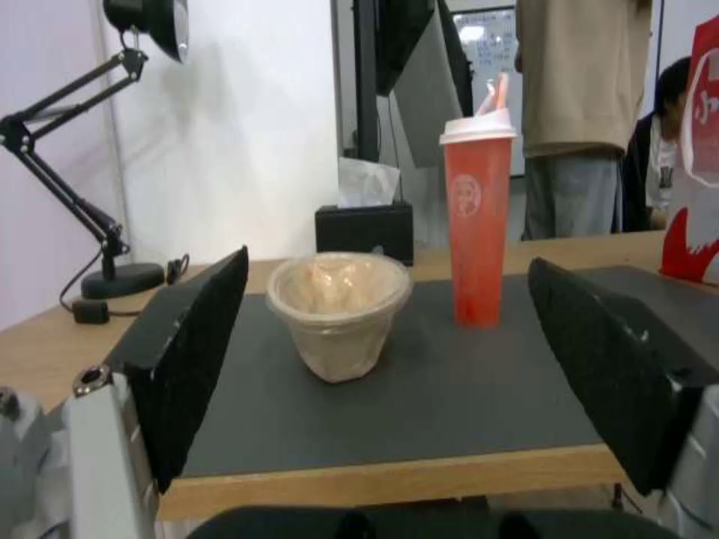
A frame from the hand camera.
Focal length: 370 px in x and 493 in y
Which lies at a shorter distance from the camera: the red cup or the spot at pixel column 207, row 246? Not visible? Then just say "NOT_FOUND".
red cup
